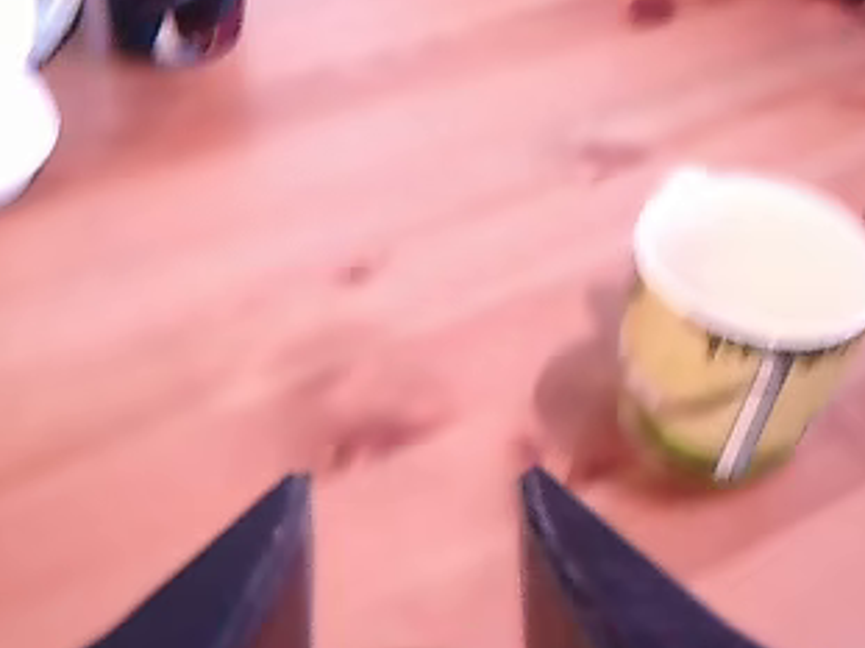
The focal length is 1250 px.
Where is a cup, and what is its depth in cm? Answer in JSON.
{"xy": [760, 276], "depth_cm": 46.3}
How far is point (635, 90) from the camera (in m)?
0.64
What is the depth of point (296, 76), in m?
0.63
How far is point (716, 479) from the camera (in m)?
0.45
